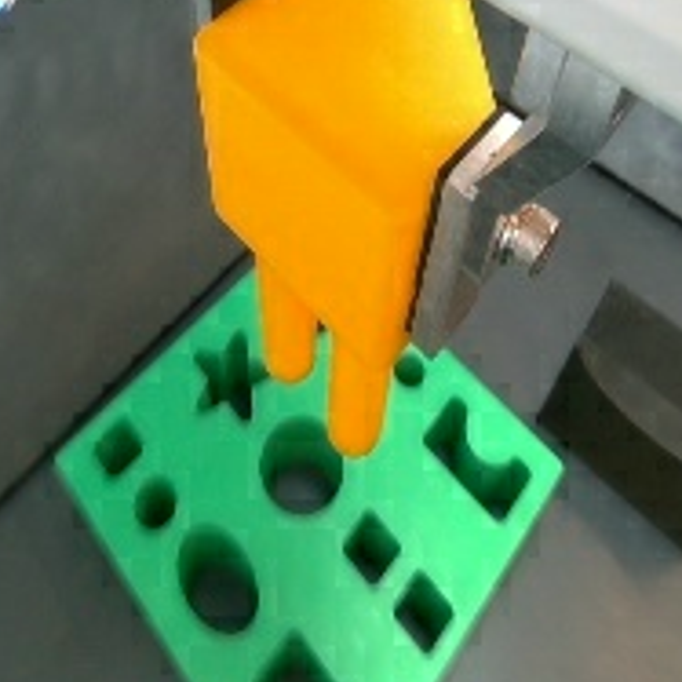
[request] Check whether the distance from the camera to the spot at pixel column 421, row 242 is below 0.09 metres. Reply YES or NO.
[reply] NO.
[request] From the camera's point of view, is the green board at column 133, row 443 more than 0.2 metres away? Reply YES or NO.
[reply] YES.
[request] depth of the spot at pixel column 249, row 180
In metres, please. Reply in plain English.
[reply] Roughly 0.140 metres.
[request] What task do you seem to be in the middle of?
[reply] It looks like a shape-fitting or insertion task, though I can't see a piece being inserted at the moment.
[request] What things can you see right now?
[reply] I can see a green board with shaped holes, an orange gripper with two rounded fingers, a metal bracket with a screw, and a dark object off to the right on a grey surface.
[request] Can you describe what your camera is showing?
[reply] The view looks down past an orange two-fingered gripper at a green board with cut-outs such as a star, circles and squares, resting on a dark grey surface.
